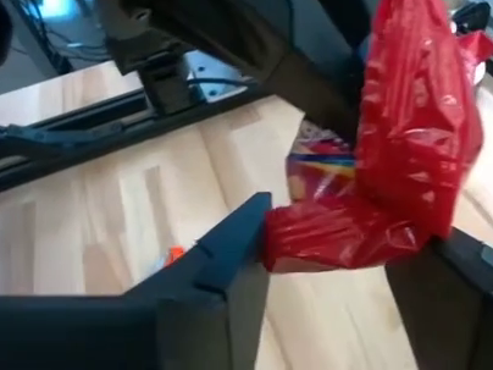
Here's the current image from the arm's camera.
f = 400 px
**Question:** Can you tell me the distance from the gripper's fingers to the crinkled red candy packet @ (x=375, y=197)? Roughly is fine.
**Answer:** 3 centimeters

